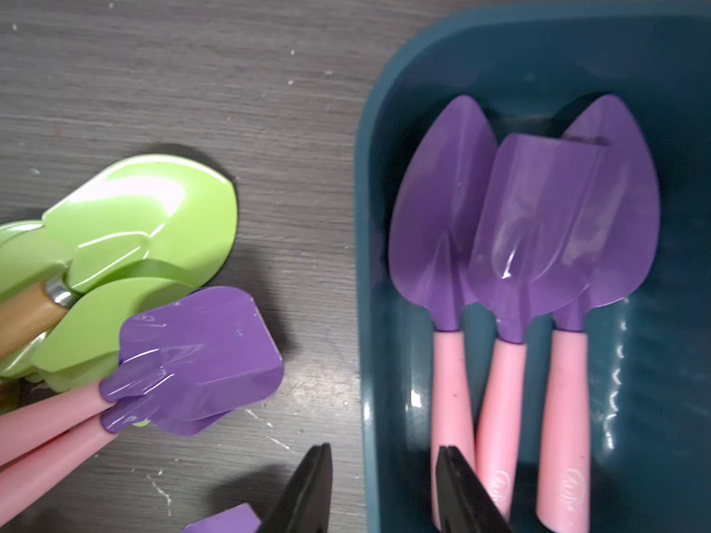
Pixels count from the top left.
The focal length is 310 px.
Edge to edge, how wide is the purple blade located at 439,204?
Answer: Roughly 4.1 cm
Estimate how far from the lens the purple blade located at 439,204 is.
Answer: Roughly 14.6 cm
